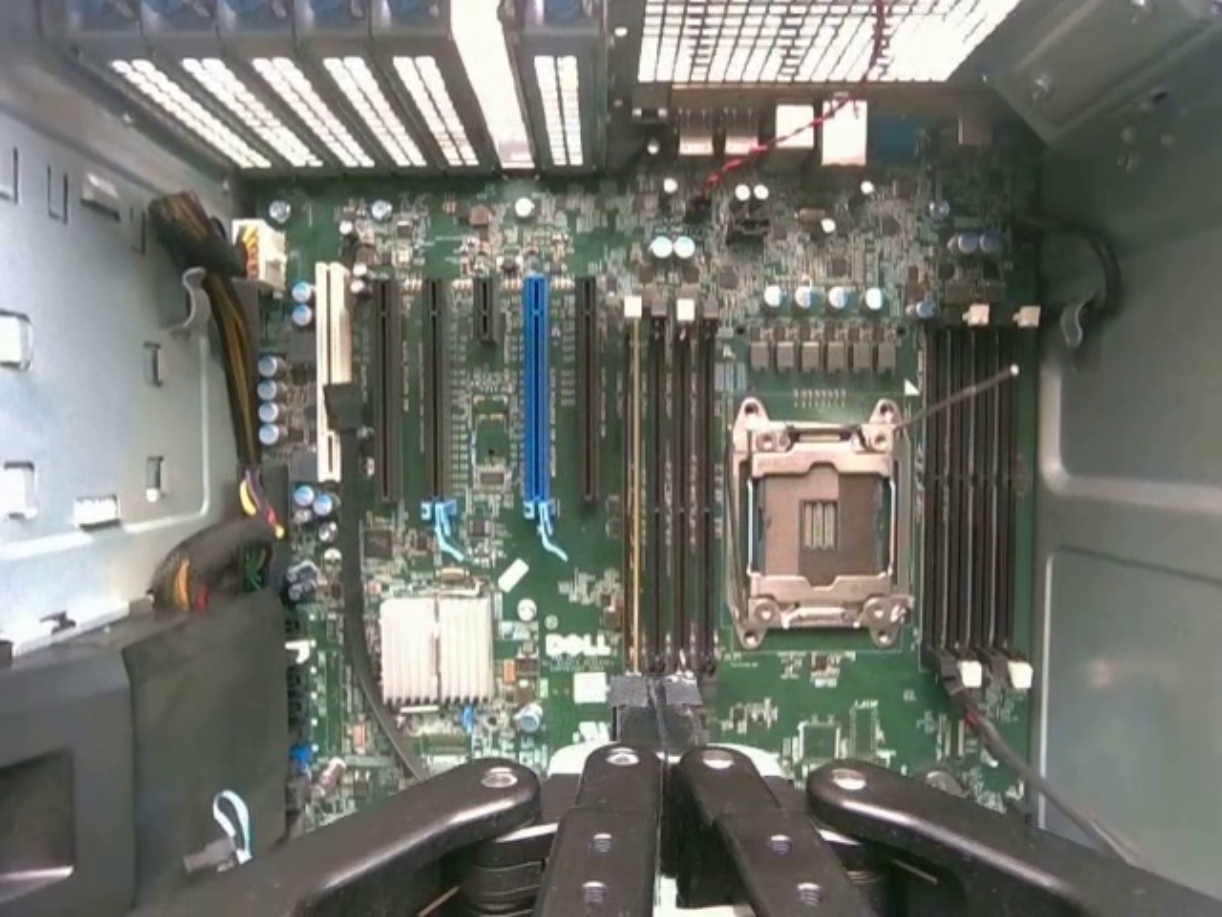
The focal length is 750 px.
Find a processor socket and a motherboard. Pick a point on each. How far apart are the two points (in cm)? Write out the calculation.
Processor socket: at (821, 491), depth ~ 31.4 cm
Motherboard: at (655, 449), depth ~ 31.4 cm
Gap in the image plane ~ 7.2 cm
Depth gap = 31.4 - 31.4 = 0.0 cm
Total distance = sqrt(gap in the image plane**2 + depth gap**2) = sqrt(7.2**2 + 0.0**2) = 7.2 cm
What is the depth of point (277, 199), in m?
0.31
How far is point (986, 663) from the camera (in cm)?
30.9
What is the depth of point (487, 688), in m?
0.31
